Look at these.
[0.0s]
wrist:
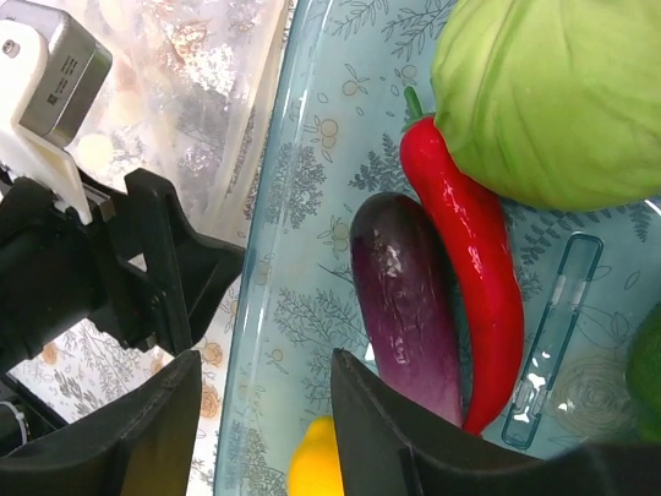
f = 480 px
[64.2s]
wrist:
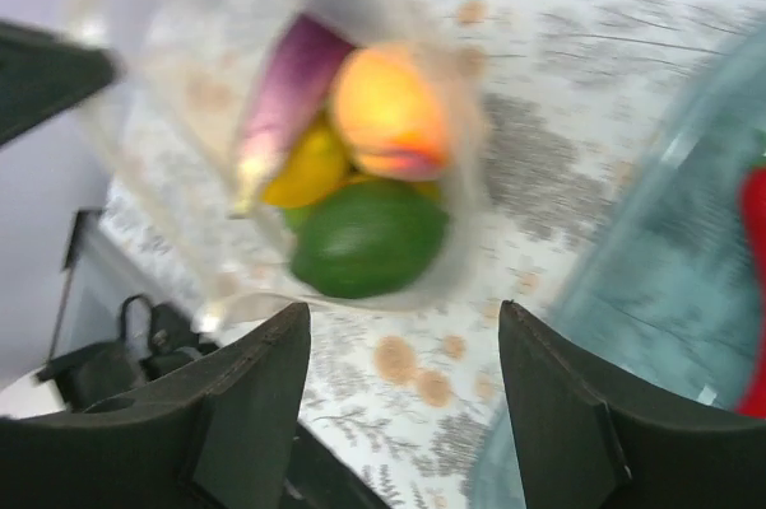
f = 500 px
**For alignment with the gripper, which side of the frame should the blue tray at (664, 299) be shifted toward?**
left

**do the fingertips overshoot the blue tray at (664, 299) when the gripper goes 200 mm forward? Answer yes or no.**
yes

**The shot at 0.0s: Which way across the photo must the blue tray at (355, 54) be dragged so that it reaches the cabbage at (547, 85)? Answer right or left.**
right

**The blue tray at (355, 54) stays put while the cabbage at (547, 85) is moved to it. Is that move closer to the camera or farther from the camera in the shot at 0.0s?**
farther

